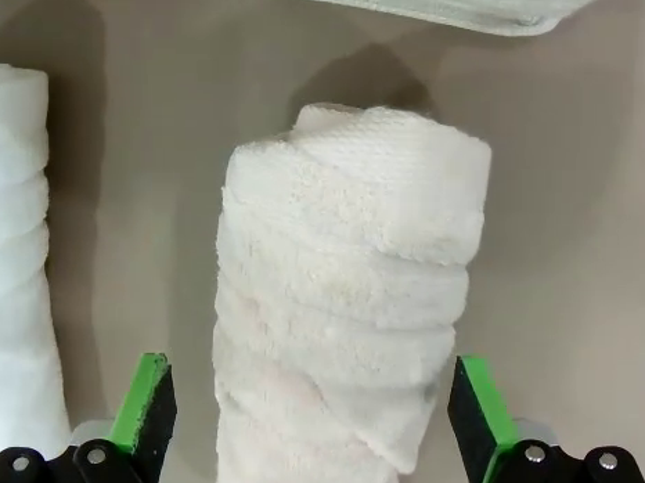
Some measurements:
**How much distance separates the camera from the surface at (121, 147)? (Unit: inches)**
7.3in

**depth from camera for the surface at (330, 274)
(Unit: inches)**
4.7in

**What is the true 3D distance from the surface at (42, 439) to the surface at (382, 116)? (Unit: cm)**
20.0cm

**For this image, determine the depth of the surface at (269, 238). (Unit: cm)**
12.6cm

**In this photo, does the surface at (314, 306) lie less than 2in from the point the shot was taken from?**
No

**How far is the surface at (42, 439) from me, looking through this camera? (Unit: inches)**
7.5in

